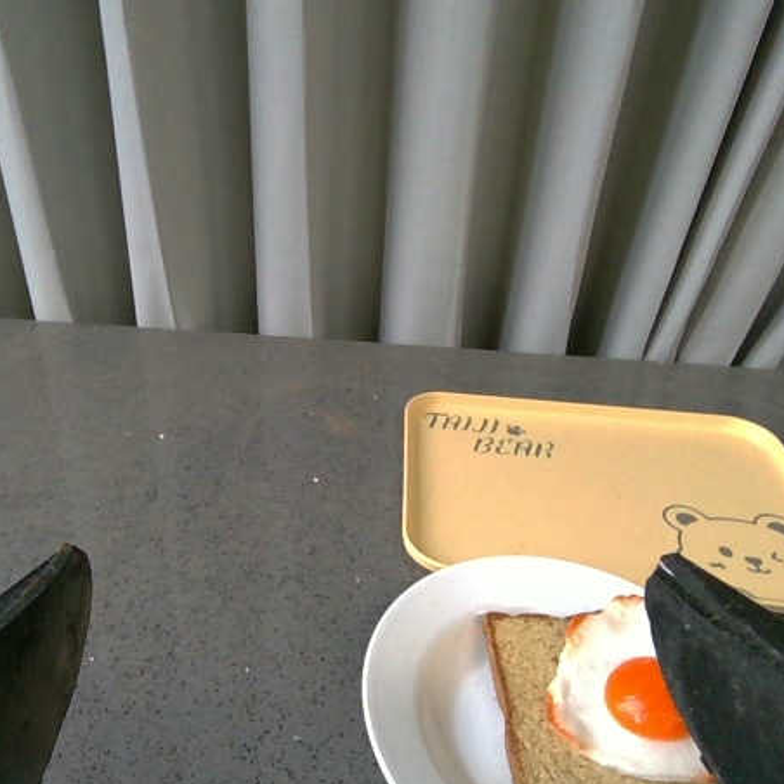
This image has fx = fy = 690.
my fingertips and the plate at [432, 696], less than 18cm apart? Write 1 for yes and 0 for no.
0
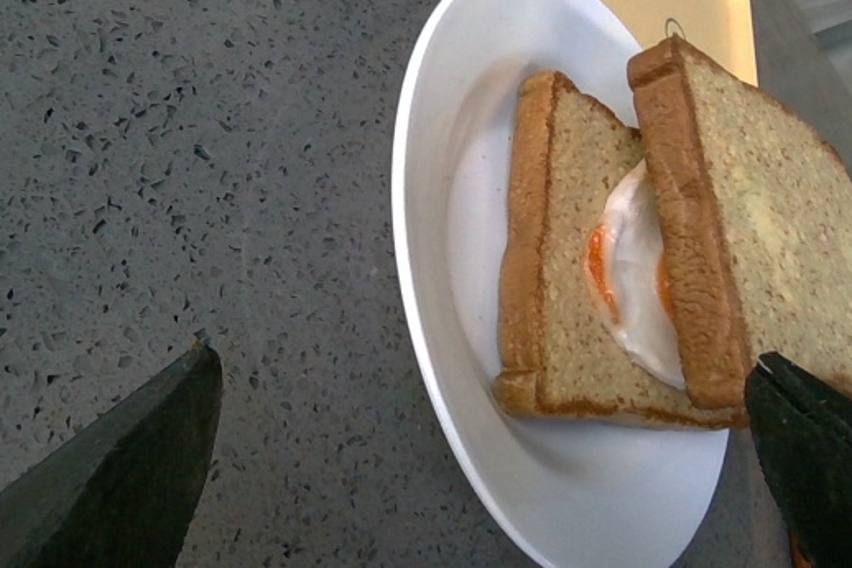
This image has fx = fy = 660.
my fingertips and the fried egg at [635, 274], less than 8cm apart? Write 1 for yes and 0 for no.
0
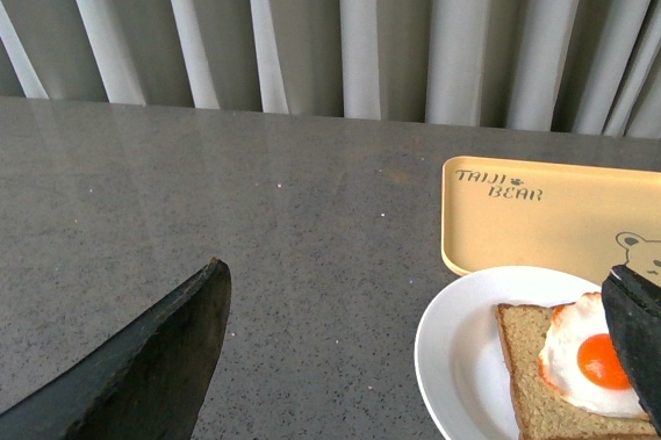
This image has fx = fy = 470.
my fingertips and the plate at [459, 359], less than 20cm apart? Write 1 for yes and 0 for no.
0
